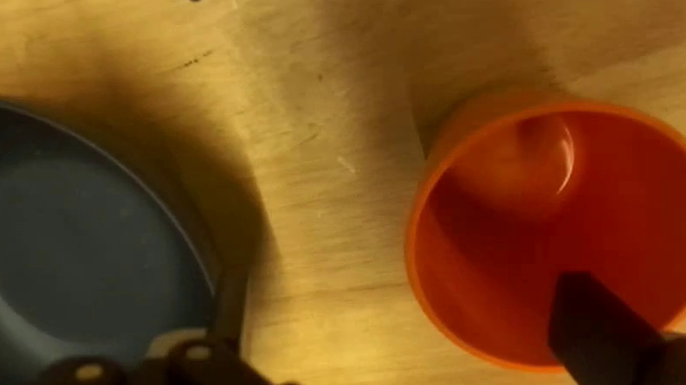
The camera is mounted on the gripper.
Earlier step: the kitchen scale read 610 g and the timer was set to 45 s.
Is the cup at pixel [494, 178] less than 40 cm out from the lens? Reply YES or NO.
YES
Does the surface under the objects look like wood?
Yes, it looks like wood.
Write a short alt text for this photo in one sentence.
A robot gripper above a wooden surface with an orange cup and a dark round dish.
How far back from the lens is point [443, 217]?
24.8 cm
For this image, determine the depth of point [486, 240].
24.7 cm
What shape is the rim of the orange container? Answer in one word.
Round
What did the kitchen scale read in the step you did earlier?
610 g
